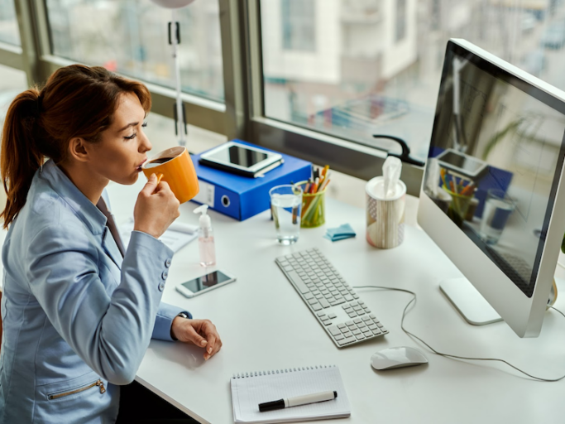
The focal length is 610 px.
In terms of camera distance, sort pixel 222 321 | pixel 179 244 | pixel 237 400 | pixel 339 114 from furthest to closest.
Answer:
pixel 339 114
pixel 179 244
pixel 222 321
pixel 237 400

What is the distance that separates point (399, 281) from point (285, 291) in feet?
0.89

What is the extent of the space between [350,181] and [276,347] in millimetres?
928

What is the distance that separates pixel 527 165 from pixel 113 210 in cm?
118

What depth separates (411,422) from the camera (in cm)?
104

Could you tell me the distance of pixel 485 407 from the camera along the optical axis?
1076 mm

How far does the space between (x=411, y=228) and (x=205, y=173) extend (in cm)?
63

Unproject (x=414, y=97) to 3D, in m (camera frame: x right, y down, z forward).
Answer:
(0.40, -0.35, 1.85)

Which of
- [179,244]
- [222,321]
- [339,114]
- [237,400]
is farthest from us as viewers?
[339,114]

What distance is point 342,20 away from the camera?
194cm

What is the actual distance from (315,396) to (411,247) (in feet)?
2.07

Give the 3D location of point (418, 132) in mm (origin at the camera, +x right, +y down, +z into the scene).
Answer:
(419, -244, 1889)

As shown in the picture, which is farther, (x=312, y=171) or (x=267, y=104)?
(x=267, y=104)

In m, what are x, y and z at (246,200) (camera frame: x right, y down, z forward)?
(-0.10, -0.03, 1.74)

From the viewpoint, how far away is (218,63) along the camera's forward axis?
91.5 inches

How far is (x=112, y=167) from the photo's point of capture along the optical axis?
118 cm

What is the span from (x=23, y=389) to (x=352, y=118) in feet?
4.29

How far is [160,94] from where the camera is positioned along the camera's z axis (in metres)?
2.46

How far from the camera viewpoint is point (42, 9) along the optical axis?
112 inches

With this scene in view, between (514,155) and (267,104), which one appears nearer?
(514,155)

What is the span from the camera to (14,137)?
1150 millimetres

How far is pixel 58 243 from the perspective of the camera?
107 cm
